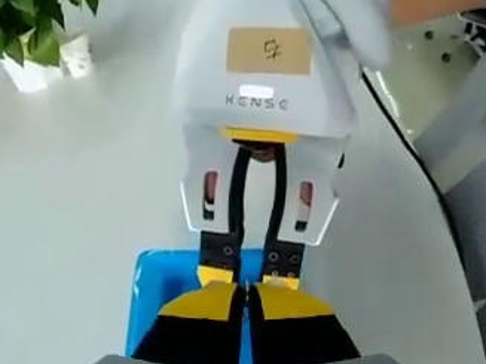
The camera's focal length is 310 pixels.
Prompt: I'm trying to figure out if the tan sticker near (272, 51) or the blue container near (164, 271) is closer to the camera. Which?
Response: The tan sticker is in front.

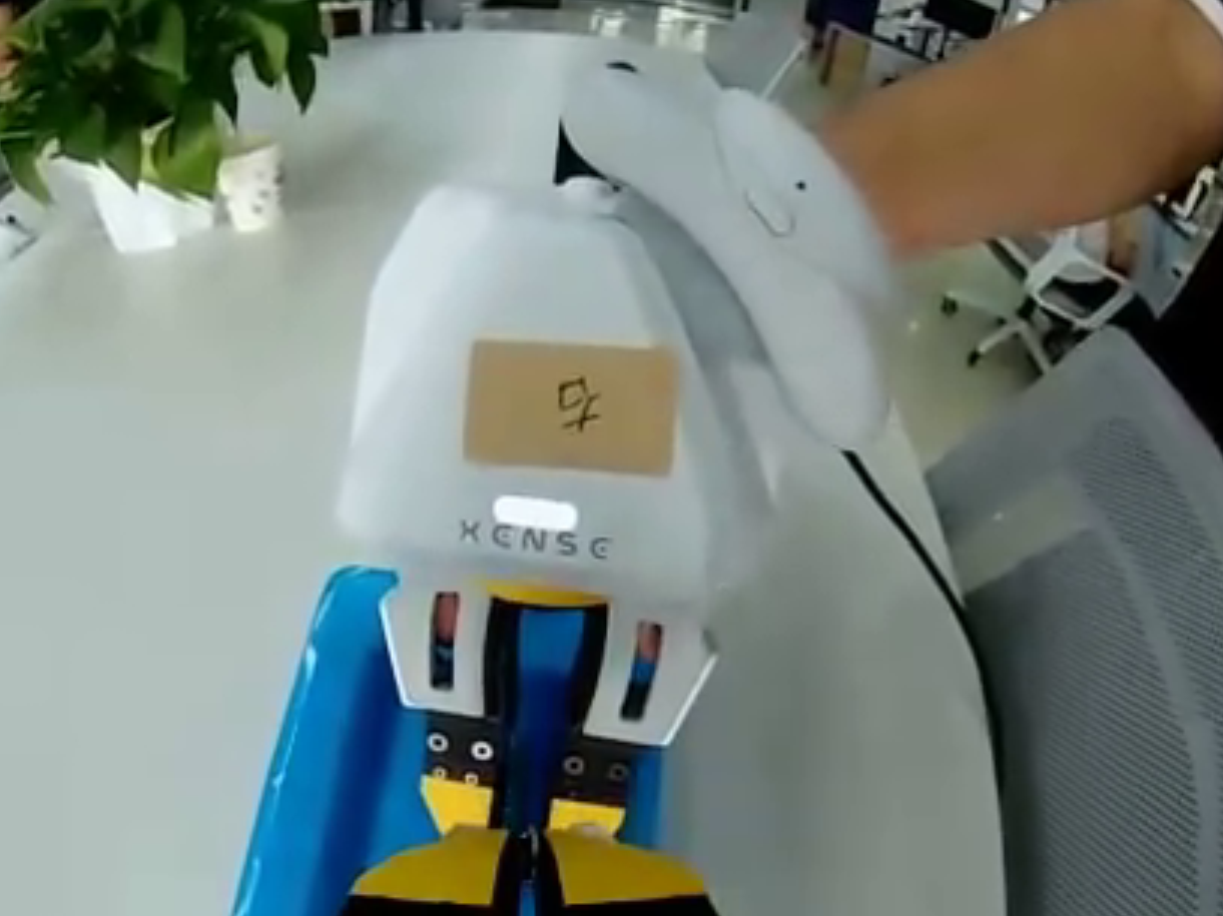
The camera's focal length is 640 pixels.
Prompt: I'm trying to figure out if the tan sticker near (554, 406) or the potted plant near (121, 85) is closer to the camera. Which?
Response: The tan sticker is in front.

